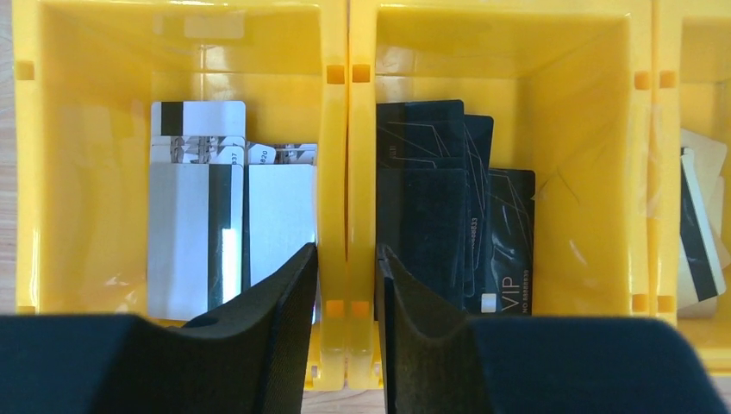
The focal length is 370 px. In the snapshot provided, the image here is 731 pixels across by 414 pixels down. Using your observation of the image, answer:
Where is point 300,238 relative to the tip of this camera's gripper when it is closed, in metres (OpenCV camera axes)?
(-0.027, -0.002, 0.047)

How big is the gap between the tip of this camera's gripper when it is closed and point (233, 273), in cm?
7.9

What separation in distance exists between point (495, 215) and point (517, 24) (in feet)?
0.33

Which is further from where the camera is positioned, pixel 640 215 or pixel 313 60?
pixel 313 60

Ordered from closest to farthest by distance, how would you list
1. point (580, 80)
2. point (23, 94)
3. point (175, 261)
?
point (23, 94) → point (580, 80) → point (175, 261)

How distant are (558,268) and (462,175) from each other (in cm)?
6.8

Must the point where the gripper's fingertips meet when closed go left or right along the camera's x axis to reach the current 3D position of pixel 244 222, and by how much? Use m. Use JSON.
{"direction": "left", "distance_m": 0.057}

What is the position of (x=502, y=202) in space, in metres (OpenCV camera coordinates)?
(0.080, -0.001, 0.210)

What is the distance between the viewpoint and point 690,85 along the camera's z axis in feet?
0.73

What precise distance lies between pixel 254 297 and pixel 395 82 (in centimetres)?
15.9

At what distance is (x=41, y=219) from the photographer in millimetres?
137

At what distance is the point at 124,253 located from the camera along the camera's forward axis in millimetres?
182

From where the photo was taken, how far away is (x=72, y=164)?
0.15 meters

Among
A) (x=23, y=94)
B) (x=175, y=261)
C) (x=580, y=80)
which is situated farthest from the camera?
(x=175, y=261)

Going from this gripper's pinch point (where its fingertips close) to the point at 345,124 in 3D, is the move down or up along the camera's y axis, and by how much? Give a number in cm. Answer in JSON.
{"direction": "up", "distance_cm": 5.0}

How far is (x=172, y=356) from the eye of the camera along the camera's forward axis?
0.04 meters

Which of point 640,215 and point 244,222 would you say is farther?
point 244,222

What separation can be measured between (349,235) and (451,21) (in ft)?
0.32

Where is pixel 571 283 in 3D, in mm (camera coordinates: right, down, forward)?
(102, 38, 180)

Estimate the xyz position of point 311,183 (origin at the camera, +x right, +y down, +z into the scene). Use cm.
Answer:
(-2.7, -1.1, 19.6)

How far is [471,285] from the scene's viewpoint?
0.664ft

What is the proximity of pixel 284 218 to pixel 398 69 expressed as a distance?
10.1 cm

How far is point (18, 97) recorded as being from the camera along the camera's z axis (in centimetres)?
13.4

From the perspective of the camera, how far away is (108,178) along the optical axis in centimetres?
17.1

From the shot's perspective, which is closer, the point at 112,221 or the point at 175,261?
the point at 112,221

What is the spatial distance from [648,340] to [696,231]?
0.25m

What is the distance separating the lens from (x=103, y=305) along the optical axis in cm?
16.8
